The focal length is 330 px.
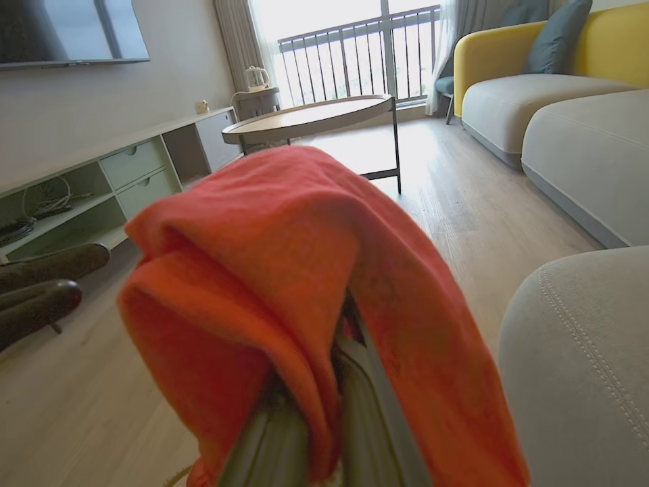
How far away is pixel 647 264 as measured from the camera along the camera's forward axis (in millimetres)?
365

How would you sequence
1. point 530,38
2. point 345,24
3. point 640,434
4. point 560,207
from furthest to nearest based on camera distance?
point 345,24, point 530,38, point 560,207, point 640,434

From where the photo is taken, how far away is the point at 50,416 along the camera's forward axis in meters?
0.835

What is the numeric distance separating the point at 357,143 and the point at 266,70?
3.926ft

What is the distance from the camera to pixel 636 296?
33.4 cm

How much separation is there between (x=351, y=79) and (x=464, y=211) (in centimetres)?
253.3

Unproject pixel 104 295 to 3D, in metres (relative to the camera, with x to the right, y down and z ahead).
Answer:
(-0.899, 0.214, 1.348)

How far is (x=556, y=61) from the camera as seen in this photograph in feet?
6.109

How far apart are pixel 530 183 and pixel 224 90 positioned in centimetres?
267.8

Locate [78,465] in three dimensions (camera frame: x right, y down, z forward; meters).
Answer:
(-0.535, 0.482, 0.700)

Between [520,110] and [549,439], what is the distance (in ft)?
4.915

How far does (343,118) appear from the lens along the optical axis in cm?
123.5

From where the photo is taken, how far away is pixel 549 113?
118.8 cm

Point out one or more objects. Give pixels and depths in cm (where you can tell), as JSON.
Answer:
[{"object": "oval coffee table", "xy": [311, 116], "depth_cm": 135.5}, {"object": "low cabinet", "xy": [139, 166], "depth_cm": 156.5}, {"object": "wall-mounted television", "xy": [33, 30], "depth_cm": 134.0}, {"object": "railed balcony window", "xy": [358, 61]}]

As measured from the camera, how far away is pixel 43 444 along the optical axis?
2.506ft

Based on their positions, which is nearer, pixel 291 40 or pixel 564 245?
pixel 564 245

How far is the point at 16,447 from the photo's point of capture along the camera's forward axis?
0.769 m

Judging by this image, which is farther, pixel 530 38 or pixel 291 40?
pixel 291 40
